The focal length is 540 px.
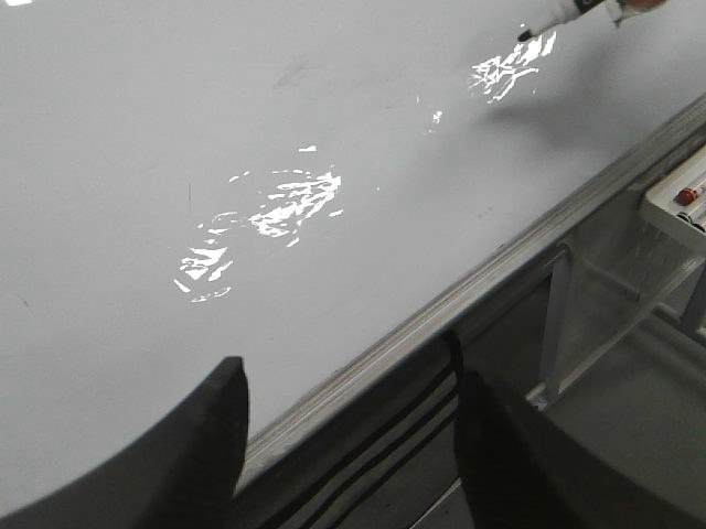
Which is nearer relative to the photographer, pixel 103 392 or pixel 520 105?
pixel 103 392

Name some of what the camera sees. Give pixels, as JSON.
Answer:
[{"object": "marker", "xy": [563, 14]}]

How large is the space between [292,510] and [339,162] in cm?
26.9

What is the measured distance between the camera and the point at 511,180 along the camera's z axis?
35.4cm

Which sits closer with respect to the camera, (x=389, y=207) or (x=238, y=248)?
(x=238, y=248)

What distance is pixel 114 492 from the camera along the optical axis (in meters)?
0.066

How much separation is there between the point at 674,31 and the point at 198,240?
37.0 cm

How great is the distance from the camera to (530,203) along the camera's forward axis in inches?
14.14

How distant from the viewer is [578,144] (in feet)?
1.224

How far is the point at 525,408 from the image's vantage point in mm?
92

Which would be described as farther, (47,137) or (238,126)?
(238,126)

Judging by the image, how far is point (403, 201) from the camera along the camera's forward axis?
0.326 metres

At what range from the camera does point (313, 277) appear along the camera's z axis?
30.6 cm

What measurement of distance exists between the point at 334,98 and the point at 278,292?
0.114 m

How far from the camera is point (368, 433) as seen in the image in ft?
1.399

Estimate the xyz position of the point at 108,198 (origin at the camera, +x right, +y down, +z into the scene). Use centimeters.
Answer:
(-11.9, -2.1, 26.6)

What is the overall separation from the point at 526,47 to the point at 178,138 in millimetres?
227

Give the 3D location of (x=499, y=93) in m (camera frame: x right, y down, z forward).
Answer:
(0.093, -0.095, 0.348)
